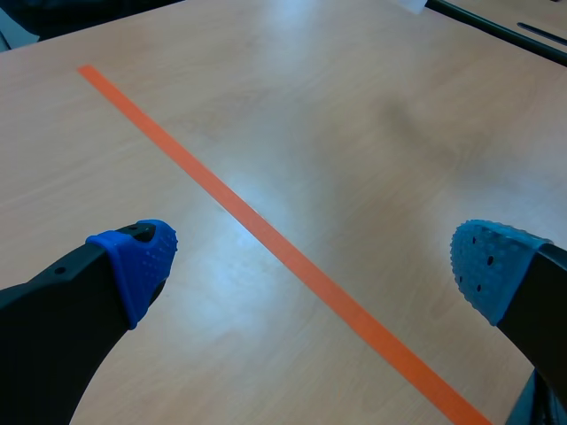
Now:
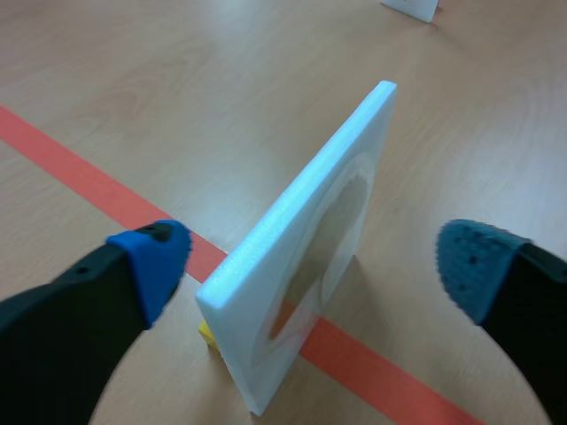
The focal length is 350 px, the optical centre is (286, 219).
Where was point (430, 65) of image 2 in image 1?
[399, 126]
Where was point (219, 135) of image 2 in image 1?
[260, 146]
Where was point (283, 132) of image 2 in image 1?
[298, 151]
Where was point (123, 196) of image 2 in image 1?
[203, 170]
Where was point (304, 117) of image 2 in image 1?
[312, 145]
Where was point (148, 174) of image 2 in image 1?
[218, 161]
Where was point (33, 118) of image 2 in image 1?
[154, 116]
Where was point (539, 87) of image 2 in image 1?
[462, 152]
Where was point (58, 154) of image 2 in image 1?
[168, 140]
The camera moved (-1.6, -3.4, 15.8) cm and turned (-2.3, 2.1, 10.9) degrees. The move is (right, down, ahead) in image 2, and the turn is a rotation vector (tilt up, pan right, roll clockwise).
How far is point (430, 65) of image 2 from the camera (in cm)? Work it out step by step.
Match in image 1: (399, 126)
Lens distortion: small
Corrected for the turn = (399, 126) rotated by (2.3, -2.1, -10.9) degrees = (365, 93)
Parallax in x = 365 - 430 = -65 px
Pixels from centre = 365 - 286 = 79 px
Depth = (focal length · move right - pixels from centre · move ahead) / parallax = (350 · (-1.6) - 79 · 15.8) / (-65) = (-560 - 1248.2) / (-65) = -1808.2 / (-65) = 27.8 cm
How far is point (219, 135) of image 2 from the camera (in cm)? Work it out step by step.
Match in image 1: (260, 146)
Lens distortion: small
Corrected for the turn = (260, 146) rotated by (2.3, -2.1, -10.9) degrees = (232, 139)
Parallax in x = 232 - 219 = 13 px
Pixels from centre = 232 - 286 = -54 px
Depth = (focal length · move right - pixels from centre · move ahead) / parallax = (350 · (-1.6) - (-54) · 15.8) / 13 = (-560 - (-853.2)) / 13 = 293.2 / 13 = 22.6 cm
